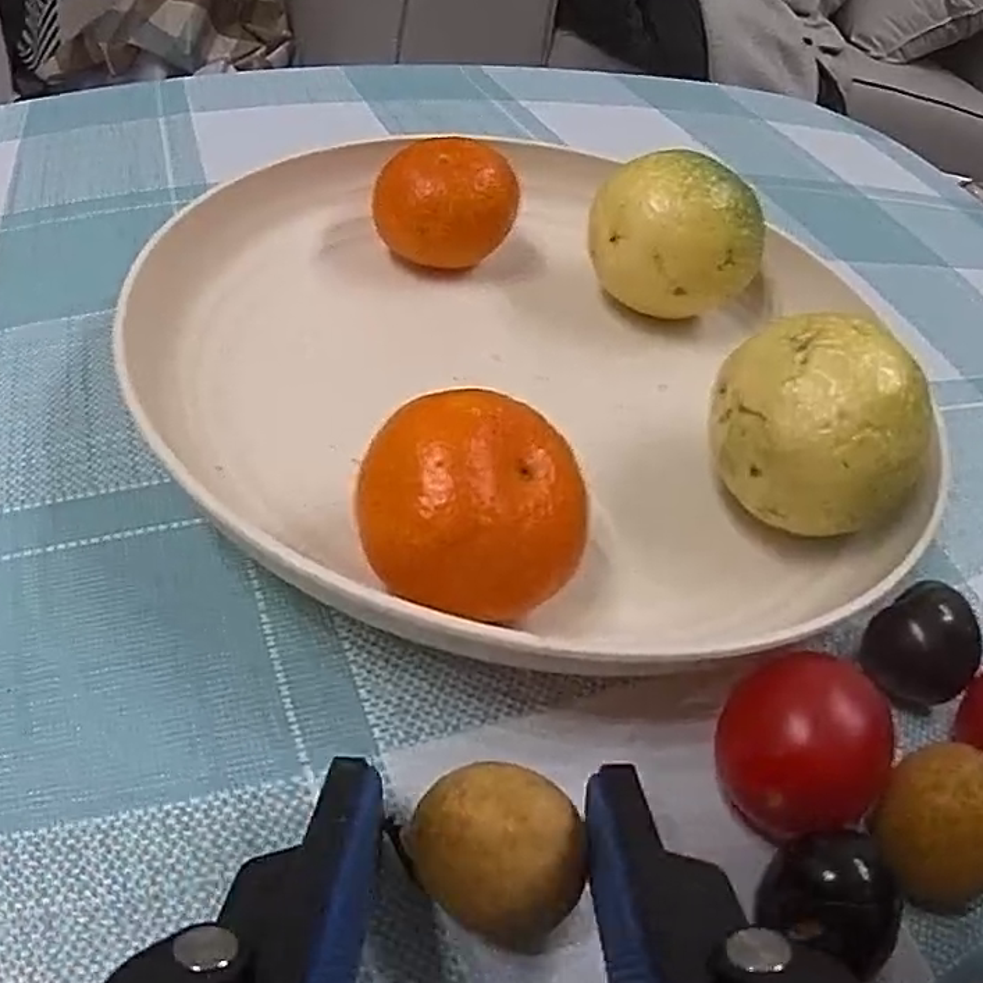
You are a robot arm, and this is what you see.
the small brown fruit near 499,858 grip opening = 3 centimetres.
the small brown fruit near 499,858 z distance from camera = 11 centimetres.
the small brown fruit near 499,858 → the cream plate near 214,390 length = 13 centimetres.
